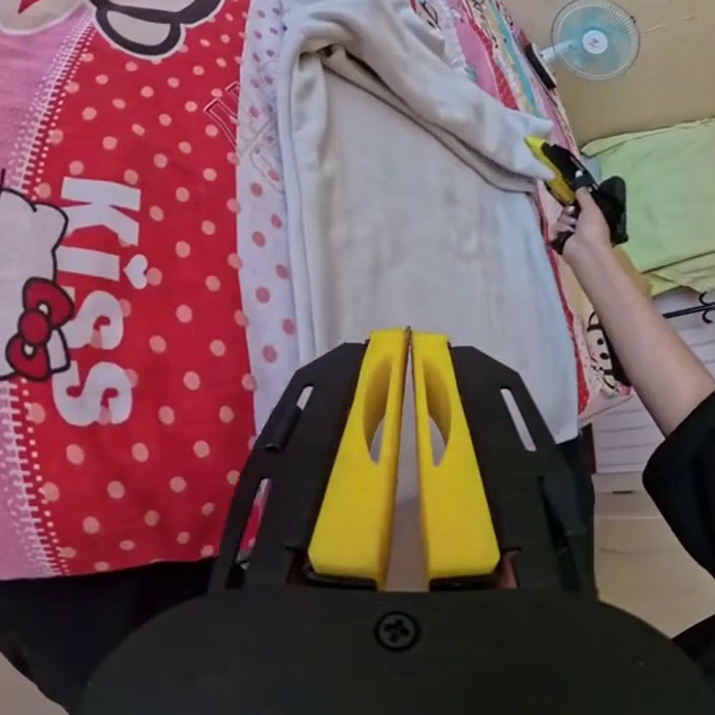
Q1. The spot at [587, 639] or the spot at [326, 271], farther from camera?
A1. The spot at [326, 271]

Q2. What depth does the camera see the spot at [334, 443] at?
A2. 3.4 inches

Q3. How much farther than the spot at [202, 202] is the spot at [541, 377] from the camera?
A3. 9.1 inches

